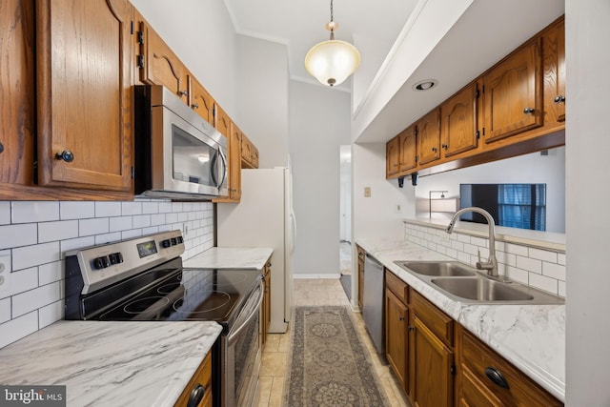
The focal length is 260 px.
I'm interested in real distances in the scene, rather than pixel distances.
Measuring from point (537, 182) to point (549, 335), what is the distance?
4.65m

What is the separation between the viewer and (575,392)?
496 millimetres

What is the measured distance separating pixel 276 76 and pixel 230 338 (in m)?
3.41

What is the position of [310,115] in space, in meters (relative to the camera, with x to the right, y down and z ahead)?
(0.09, -1.48, 4.39)

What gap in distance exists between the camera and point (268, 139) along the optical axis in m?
3.56

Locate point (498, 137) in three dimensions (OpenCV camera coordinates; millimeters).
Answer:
(1036, -353, 1394)

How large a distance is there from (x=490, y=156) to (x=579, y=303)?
4.77 feet

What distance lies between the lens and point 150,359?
2.38 feet

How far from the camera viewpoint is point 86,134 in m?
0.72

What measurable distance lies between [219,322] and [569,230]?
1.05 metres

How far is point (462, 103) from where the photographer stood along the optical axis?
5.57 feet

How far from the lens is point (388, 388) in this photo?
184cm

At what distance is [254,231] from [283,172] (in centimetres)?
65

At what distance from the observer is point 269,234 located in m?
2.62

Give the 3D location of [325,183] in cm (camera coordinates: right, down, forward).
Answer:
(35, -34, 441)

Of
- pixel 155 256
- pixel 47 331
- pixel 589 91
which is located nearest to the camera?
pixel 589 91

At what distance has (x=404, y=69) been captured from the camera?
1.59 m

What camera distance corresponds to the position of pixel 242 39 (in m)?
3.56

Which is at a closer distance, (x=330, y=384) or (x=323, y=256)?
(x=330, y=384)

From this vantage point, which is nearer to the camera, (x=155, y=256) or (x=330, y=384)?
(x=155, y=256)

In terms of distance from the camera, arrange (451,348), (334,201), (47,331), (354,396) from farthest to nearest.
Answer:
(334,201), (354,396), (451,348), (47,331)

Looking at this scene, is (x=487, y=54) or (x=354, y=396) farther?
(x=354, y=396)

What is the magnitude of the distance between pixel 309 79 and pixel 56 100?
4.14 meters
